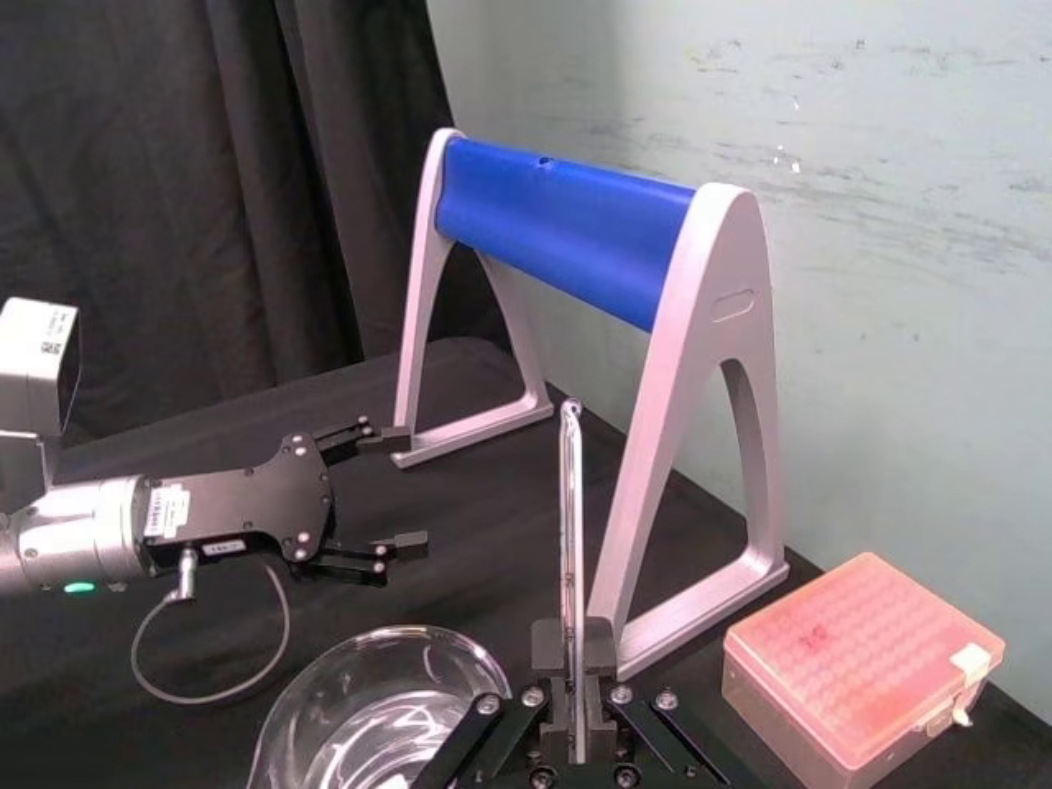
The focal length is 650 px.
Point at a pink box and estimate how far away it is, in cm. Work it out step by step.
Position in the image: (860, 666)
Edge pixels: (757, 733), (955, 609)
Apparent span = √((955 - 757)² + (733 - 609)²) = 234 px
Physical span ≈ 12.7 cm
Distance = focal length × physical span / apparent span = 650 × 12.7 / 234 = 35.3 cm
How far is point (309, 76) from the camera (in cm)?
82.0
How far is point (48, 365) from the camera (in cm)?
24.1
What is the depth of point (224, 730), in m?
0.372
